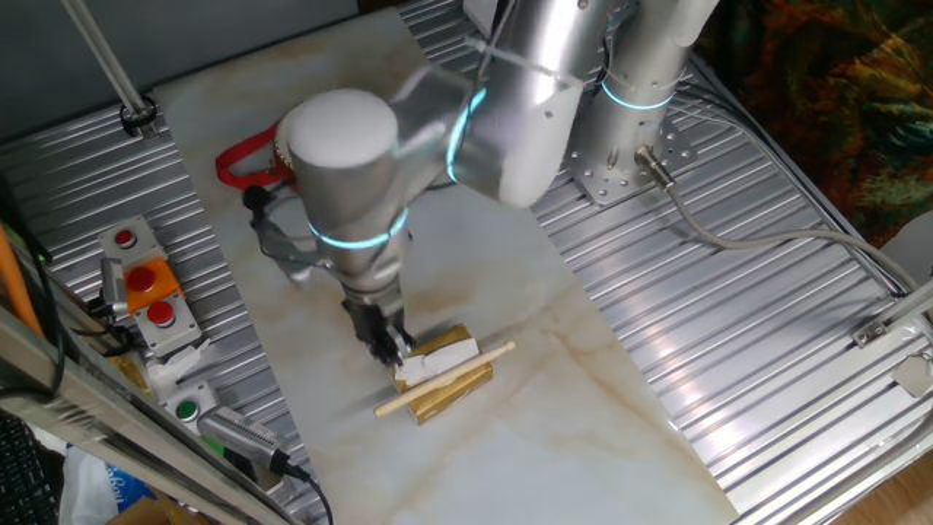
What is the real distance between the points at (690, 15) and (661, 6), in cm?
4.0
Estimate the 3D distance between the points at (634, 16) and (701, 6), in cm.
10.3
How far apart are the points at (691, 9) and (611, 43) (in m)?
0.166
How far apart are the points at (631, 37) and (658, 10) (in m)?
0.071
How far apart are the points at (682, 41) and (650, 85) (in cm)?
8.9
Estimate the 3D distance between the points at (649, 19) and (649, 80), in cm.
10.9
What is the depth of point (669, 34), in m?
0.944
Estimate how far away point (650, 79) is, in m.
1.026
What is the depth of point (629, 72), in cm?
102.7
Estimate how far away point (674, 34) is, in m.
0.942
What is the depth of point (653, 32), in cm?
95.4
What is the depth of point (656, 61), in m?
0.995
